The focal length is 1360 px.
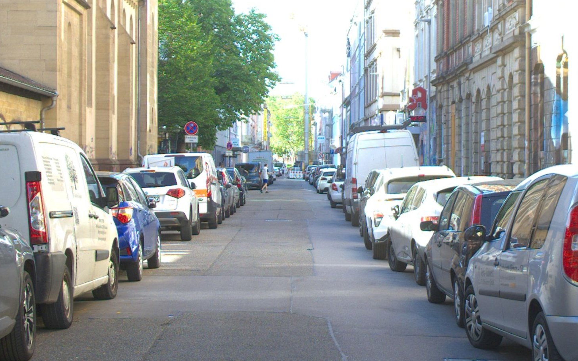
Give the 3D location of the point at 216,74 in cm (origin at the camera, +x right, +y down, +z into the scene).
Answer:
(-355, -518, 6686)

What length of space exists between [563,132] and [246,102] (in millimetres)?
48345

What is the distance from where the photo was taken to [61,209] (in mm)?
12745

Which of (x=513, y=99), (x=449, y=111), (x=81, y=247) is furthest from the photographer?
(x=449, y=111)

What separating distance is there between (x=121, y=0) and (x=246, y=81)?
26408 mm

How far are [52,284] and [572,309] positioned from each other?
526 centimetres

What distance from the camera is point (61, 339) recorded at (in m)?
12.7

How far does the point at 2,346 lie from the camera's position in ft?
31.6

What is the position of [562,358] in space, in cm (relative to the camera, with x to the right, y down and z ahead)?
(185, 119, 919)

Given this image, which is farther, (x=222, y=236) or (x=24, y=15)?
(x=24, y=15)

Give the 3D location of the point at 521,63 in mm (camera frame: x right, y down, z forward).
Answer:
(5811, -2902, 33952)

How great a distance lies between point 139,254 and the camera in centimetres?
1816

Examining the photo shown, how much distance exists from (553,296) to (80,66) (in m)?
31.7

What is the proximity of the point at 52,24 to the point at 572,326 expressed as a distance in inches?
1171

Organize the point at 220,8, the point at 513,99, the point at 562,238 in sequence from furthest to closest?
1. the point at 220,8
2. the point at 513,99
3. the point at 562,238

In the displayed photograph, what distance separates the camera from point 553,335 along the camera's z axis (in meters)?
9.60

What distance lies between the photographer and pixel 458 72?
160 feet

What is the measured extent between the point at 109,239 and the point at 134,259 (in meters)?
2.99

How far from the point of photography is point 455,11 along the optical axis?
49.5 m

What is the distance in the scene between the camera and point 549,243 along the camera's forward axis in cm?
968

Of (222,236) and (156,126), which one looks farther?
(156,126)

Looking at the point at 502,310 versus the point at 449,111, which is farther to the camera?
the point at 449,111

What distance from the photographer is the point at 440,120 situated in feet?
171
